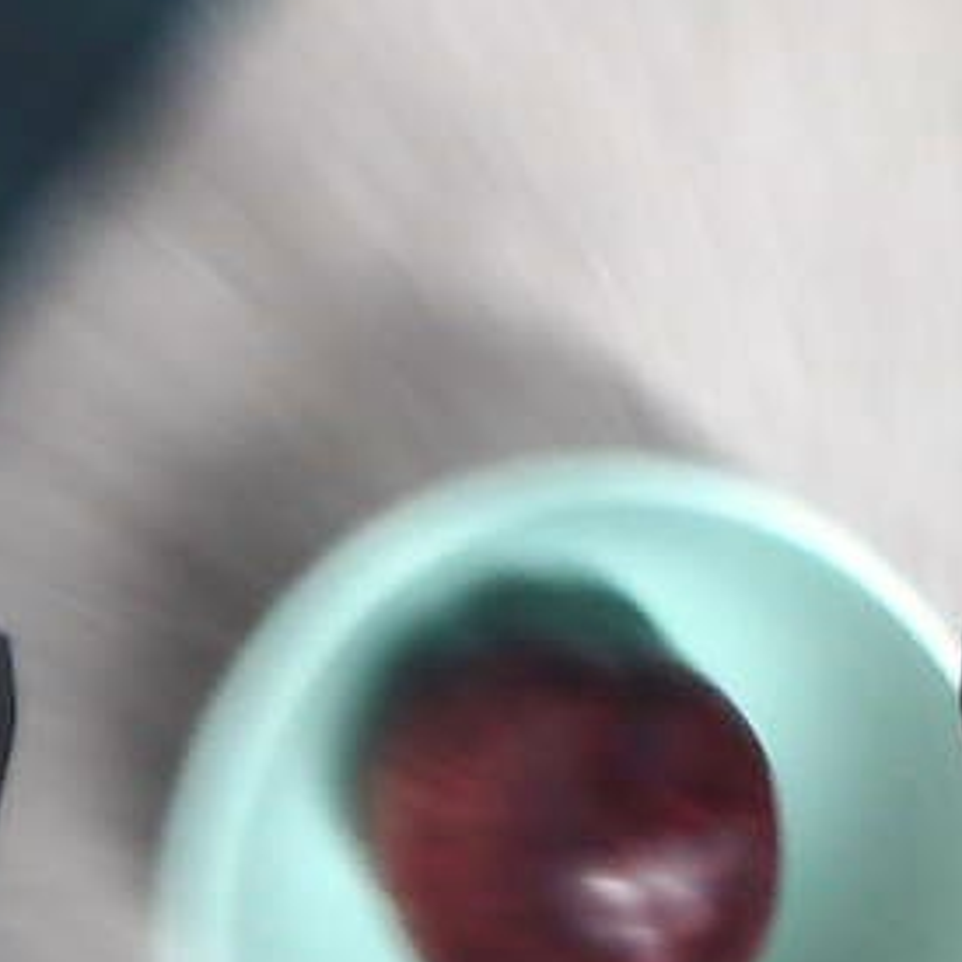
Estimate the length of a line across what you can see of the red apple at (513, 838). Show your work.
Actual span: about 5.9 cm
Edge pixels: (368, 825), (780, 863)
Span in the image = sqrt((780 - 368)^2 + (863 - 825)^2) = 414 px
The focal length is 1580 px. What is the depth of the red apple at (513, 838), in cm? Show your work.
Depth = focal length * actual span / span in the image = 1580 * 5.9 / 414 = 22.5 cm
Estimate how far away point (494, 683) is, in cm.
22.9
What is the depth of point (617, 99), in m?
0.29
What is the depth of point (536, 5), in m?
0.29
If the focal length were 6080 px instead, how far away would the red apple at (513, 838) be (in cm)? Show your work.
Depth = focal length * actual span / span in the image = 6080 * 5.9 / 414 = 86.6 cm
